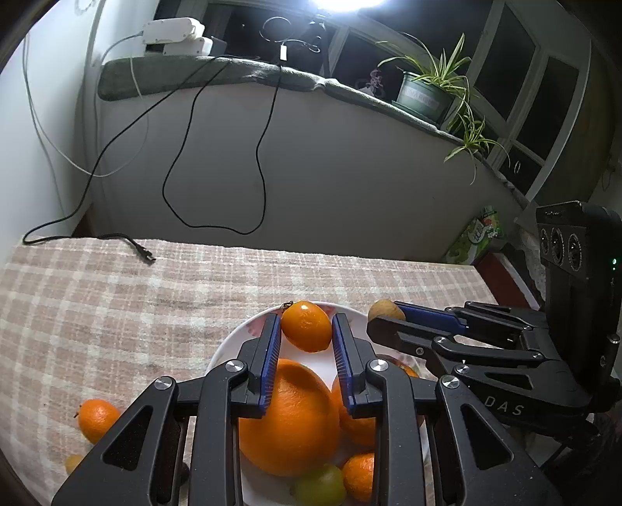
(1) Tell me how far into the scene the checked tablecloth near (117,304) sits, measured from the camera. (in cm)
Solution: 16.5
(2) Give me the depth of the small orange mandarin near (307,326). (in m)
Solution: 0.111
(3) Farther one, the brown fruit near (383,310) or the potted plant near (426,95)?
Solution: potted plant
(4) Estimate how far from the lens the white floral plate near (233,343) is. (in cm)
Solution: 15.5
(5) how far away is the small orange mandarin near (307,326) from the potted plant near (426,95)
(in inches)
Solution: 24.6
